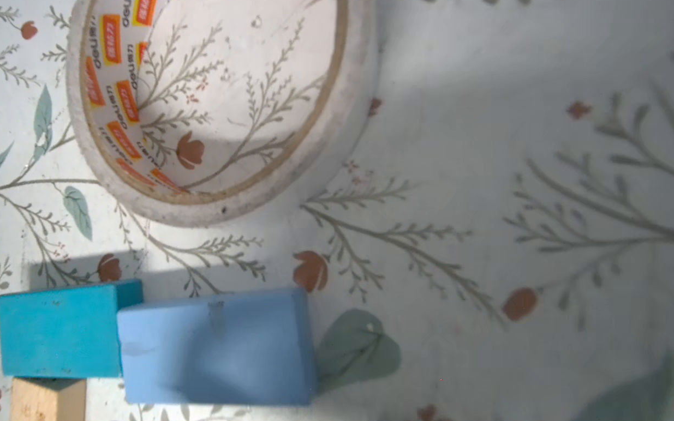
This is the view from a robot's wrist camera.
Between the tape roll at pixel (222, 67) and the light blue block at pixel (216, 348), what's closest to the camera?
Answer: The light blue block.
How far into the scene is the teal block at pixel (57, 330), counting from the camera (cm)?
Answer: 10.9 centimeters.
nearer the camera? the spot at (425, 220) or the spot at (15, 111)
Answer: The spot at (425, 220).
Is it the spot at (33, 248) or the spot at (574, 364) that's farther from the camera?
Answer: The spot at (33, 248).
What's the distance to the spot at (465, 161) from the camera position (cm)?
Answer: 10.8 centimeters.
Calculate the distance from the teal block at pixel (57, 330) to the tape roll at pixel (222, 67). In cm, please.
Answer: 10.4 centimeters.
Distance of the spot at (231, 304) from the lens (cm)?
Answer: 10.0 centimeters.
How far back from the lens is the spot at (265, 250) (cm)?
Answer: 11.5 centimeters.
